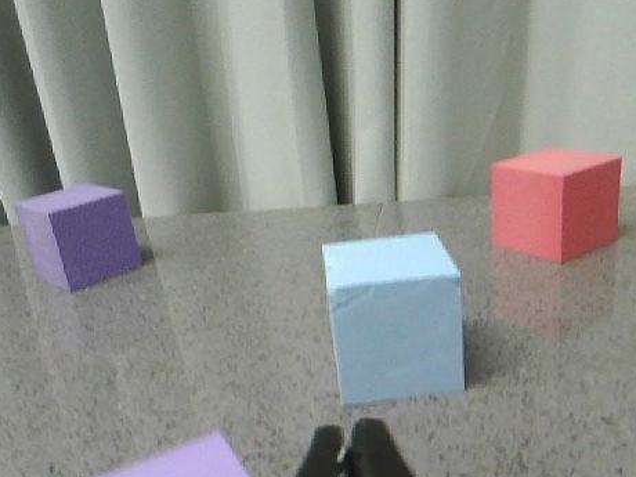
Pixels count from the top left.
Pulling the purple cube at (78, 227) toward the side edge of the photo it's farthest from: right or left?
right
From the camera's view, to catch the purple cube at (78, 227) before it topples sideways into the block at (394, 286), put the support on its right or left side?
right
